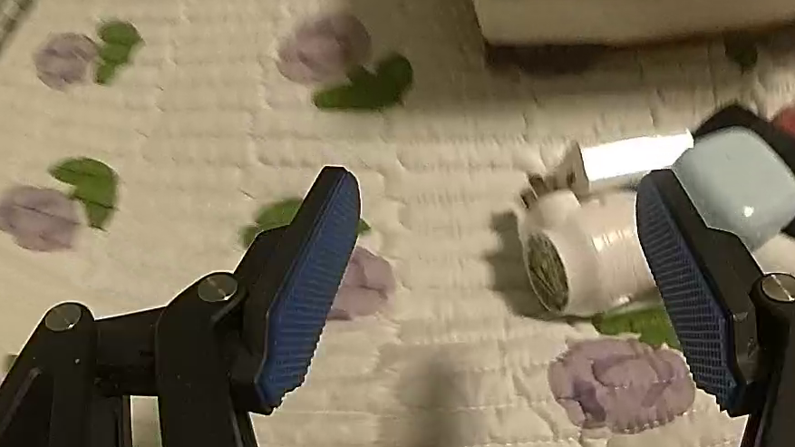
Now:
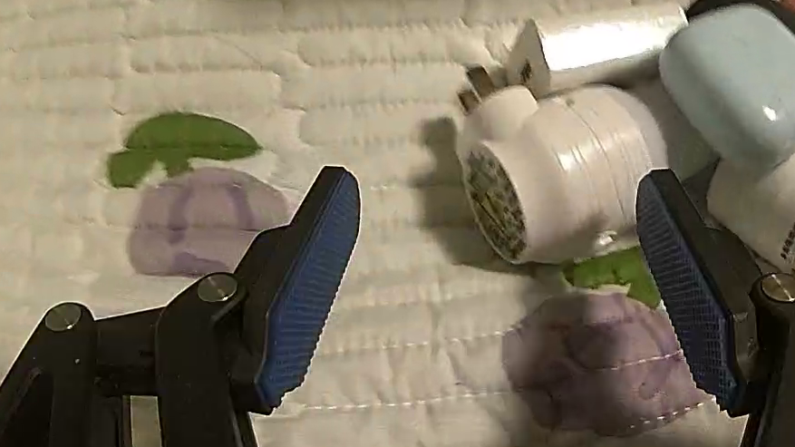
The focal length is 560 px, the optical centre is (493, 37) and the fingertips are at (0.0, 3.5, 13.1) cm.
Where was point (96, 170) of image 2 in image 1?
[231, 239]
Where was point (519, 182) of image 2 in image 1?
[565, 256]
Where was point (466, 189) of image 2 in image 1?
[525, 264]
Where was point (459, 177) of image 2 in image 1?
[520, 255]
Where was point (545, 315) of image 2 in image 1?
[579, 351]
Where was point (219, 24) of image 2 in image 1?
[333, 132]
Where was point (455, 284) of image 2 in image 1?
[516, 328]
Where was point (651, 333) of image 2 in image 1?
[653, 364]
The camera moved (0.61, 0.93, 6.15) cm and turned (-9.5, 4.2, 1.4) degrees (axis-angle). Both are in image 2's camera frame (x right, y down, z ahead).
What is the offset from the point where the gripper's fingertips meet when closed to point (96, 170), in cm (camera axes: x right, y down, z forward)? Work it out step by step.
Same point in image 1: (231, 239)
Lens distortion: too large to triangulate
Depth by eye ≈ 14.1 cm
Right of the camera ≈ -12.6 cm
Down from the camera ≈ 4.2 cm
From the fingertips = (right, down, depth) - fingertips = (-12.6, 4.2, 14.1) - (0.0, 3.5, 13.1) = (-12.6, 0.7, 1.0) cm
Between the fingers? no
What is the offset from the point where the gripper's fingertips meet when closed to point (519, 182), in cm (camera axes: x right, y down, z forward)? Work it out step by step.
Same point in image 1: (565, 256)
Lens distortion: too large to triangulate
Depth by eye ≈ 12.8 cm
Right of the camera = (x - centre x) × depth / focal length = (519 - 493) × 12.8 / 560 = 0.6 cm
Down from the camera = (y - centre y) × depth / focal length = (182 - 37) × 12.8 / 560 = 3.3 cm
From the fingertips = (right, down, depth) - fingertips = (0.6, 3.3, 12.8) - (0.0, 3.5, 13.1) = (0.6, -0.2, -0.3) cm
Between the fingers? yes
